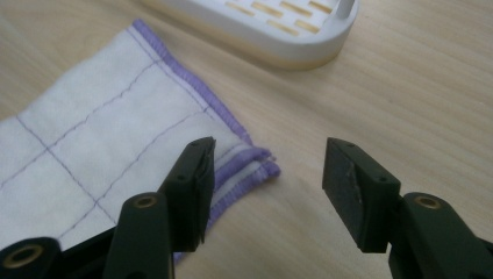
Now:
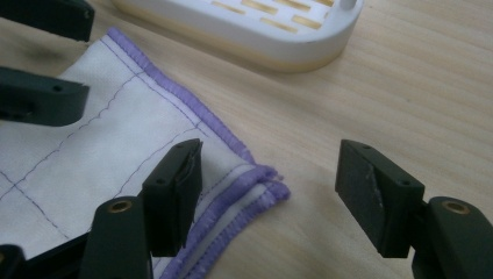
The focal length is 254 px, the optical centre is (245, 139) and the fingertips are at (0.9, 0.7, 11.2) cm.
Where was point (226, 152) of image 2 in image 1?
[229, 133]
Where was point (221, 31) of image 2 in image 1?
[232, 30]
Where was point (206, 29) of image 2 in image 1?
[219, 27]
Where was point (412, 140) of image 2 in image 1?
[390, 135]
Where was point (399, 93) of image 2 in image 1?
[383, 95]
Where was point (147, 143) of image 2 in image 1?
[161, 121]
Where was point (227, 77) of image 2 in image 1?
[234, 70]
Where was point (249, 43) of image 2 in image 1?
[256, 42]
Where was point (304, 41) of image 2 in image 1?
[304, 43]
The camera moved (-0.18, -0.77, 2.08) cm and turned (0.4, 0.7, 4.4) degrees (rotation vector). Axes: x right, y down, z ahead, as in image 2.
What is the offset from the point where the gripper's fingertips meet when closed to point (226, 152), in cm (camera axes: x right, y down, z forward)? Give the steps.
Match in image 1: (229, 133)
Lens distortion: small
With the camera's turn undone = (229, 133) rotated by (-0.4, -0.7, -4.4) degrees = (226, 136)
Parallax in y = 136 - 152 = -16 px
Pixels from centre = 136 - 139 = -3 px
Depth = (focal length * move down - pixels from centre * move ahead) / parallax = (254 * (-0.77) - (-3) * 2.08) / (-16) = (-195.58 - (-6.24)) / (-16) = -189.34 / (-16) = 11.8 cm
Right of the camera = (x - centre x) * depth / focal length = (226 - 245) * 11.8 / 254 = -0.9 cm
Down from the camera = (y - centre y) * depth / focal length = (152 - 139) * 11.8 / 254 = 0.6 cm
From the fingertips = (right, down, depth) - fingertips = (-0.9, 0.6, 11.8) - (0.9, 0.7, 11.2) = (-1.8, -0.1, 0.6) cm
Between the fingers? maybe
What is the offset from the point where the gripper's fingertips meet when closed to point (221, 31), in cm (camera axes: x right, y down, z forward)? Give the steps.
Match in image 1: (232, 30)
Lens distortion: small
With the camera's turn undone = (232, 30) rotated by (-0.4, -0.7, -4.4) degrees = (221, 33)
Parallax in y = 33 - 31 = 2 px, too small to triangulate
Depth ~ 13.5 cm
Right of the camera = (x - centre x) * depth / focal length = (221 - 245) * 13.5 / 254 = -1.3 cm
Down from the camera = (y - centre y) * depth / focal length = (31 - 139) * 13.5 / 254 = -5.7 cm
From the fingertips = (right, down, depth) - fingertips = (-1.3, -5.7, 13.5) - (0.9, 0.7, 11.2) = (-2.2, -6.4, 2.3) cm
Between the fingers? no
